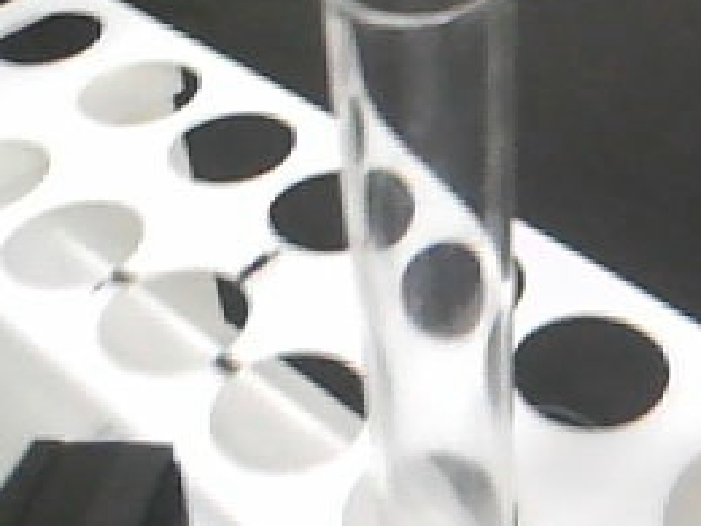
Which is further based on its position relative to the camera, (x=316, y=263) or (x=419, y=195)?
(x=316, y=263)

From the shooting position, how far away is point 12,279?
0.771ft

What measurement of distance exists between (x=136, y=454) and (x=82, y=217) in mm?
142

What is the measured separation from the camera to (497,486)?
0.587 feet

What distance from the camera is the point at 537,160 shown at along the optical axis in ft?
1.297

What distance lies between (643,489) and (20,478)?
4.10 inches

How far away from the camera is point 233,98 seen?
0.266m

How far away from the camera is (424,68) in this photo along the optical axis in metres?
0.131

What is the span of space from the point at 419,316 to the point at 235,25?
1.082 ft

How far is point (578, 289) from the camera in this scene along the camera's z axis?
8.45 inches

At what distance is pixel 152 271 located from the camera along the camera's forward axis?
232 mm

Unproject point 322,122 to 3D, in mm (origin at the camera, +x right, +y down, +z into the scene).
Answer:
(-5, -27, 256)

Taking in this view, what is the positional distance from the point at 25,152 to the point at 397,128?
5.73 inches

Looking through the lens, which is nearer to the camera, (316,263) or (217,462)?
(217,462)

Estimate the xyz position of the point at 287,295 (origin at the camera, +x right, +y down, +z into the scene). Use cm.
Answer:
(-1.0, 0.5, 22.3)

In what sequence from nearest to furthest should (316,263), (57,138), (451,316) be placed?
(451,316) → (316,263) → (57,138)

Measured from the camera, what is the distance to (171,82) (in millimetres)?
284

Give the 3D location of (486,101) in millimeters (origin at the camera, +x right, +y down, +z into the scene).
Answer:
(14, -17, 138)

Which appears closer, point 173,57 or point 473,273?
point 473,273

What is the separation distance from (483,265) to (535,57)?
0.962ft

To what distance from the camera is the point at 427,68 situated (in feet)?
0.430

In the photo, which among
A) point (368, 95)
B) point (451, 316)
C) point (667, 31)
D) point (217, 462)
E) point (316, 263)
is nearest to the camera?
point (368, 95)

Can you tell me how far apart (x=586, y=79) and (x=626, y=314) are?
22.9 cm
